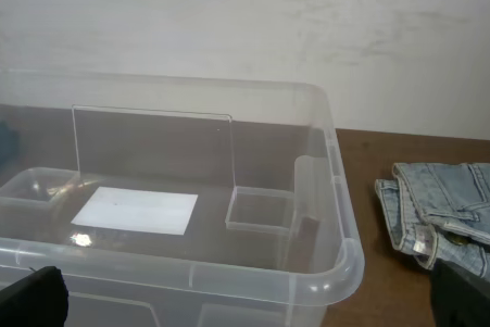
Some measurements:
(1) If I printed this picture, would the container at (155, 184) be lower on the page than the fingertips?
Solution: No.
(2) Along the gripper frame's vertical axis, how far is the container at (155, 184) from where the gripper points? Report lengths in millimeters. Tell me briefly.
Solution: Go 143 mm down.
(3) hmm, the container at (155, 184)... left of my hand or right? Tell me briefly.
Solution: Left, I think.
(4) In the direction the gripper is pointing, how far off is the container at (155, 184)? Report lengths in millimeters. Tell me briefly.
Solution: 313 mm in the pointing direction.
